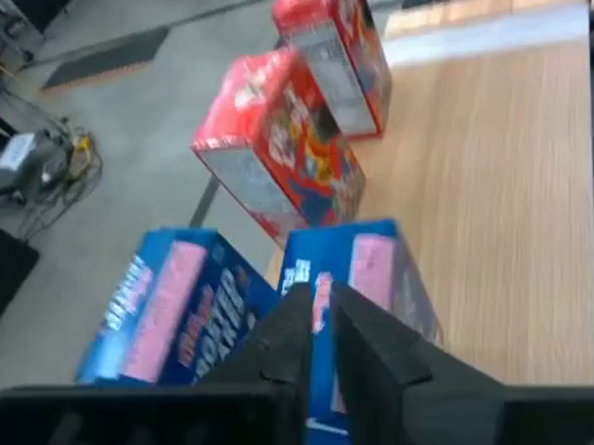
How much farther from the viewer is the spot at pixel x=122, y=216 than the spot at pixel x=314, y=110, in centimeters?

181 cm

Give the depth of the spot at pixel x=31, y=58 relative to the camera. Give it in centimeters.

408 cm

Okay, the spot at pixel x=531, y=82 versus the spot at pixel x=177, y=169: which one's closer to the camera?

the spot at pixel x=531, y=82

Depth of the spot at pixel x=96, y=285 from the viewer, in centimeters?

184 cm

